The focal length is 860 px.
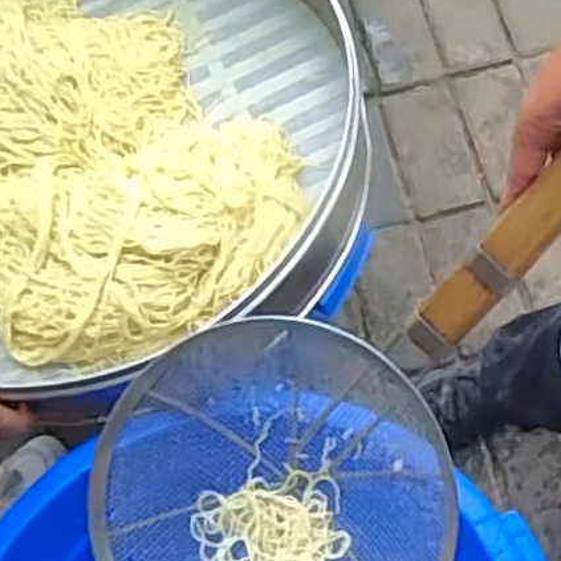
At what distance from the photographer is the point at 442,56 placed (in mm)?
1519

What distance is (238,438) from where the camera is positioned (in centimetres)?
71.1

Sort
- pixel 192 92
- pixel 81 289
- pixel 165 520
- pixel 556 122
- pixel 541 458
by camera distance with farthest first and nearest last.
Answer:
1. pixel 541 458
2. pixel 192 92
3. pixel 81 289
4. pixel 165 520
5. pixel 556 122

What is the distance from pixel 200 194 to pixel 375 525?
0.333 metres

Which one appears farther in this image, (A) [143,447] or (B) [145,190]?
(B) [145,190]

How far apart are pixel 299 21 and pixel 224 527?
53.2 centimetres

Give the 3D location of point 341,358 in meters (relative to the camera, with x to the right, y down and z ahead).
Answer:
(0.047, 0.059, 0.654)

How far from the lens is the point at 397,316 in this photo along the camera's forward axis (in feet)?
4.409

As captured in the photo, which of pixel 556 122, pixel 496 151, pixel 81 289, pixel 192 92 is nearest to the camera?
pixel 556 122

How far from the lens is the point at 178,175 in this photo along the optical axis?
809mm

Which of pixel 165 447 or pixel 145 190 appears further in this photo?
pixel 145 190

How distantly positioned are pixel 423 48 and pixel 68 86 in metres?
0.840

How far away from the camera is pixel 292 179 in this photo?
2.770 ft

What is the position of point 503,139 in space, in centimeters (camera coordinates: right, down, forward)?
(38.2, -24.1, 143.3)

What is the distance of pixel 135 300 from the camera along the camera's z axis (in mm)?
777

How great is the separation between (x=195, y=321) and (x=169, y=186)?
0.412ft

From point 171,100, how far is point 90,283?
0.756ft

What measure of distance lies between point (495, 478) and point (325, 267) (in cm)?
55.3

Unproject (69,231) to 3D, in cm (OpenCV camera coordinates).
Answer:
(-18.8, -4.5, 80.5)

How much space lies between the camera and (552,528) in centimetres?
118.6

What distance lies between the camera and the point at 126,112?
885 mm

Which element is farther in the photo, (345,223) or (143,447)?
(345,223)

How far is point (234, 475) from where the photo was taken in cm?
70.7
